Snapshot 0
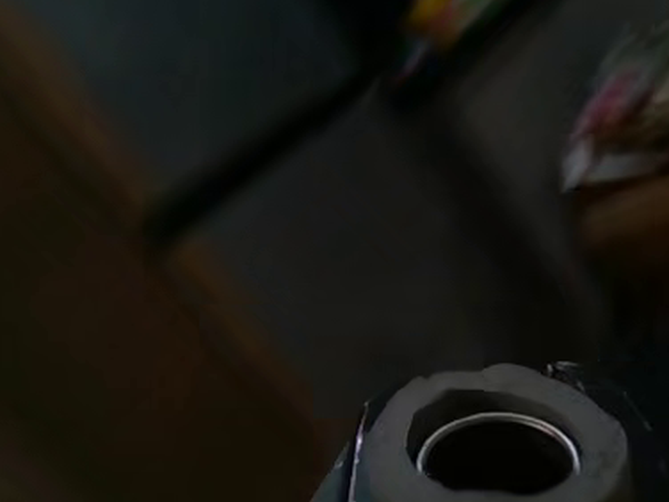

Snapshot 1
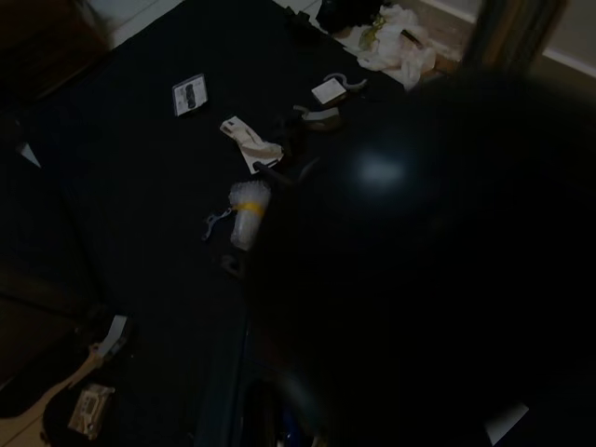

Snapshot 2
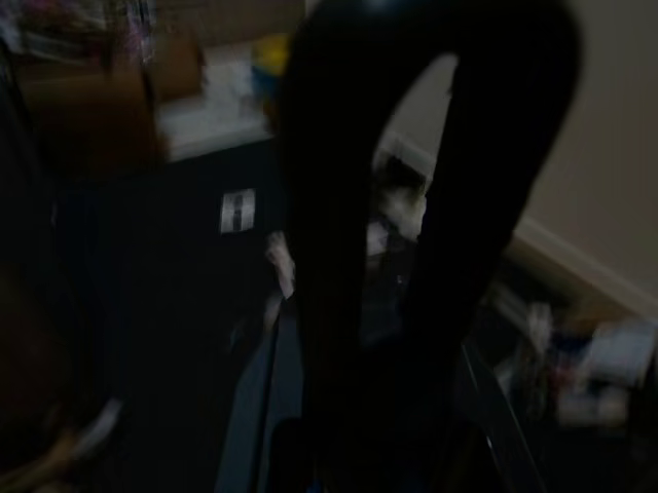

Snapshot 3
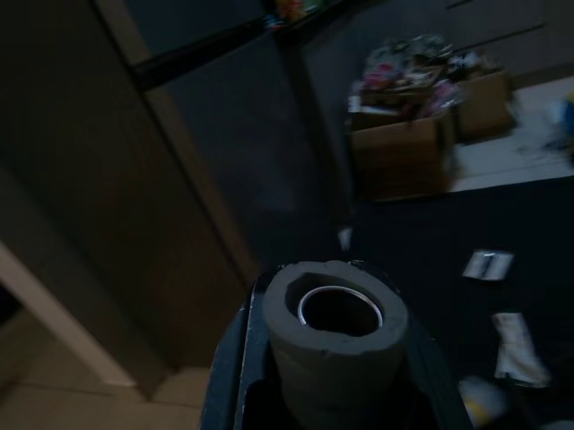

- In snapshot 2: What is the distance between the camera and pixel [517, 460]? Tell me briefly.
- Somewhere near 64 millimeters.
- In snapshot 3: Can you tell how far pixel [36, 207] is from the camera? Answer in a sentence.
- It's 948 millimeters away.
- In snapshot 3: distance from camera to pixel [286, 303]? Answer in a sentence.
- I'd estimate 70 millimeters.
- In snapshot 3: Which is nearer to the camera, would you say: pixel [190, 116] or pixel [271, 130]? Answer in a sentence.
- That would be pixel [190, 116].
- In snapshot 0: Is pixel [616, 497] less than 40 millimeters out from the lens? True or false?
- false
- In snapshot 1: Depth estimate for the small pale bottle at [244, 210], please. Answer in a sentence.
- I'd say 814 millimeters.
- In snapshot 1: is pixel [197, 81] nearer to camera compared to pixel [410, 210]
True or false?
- false
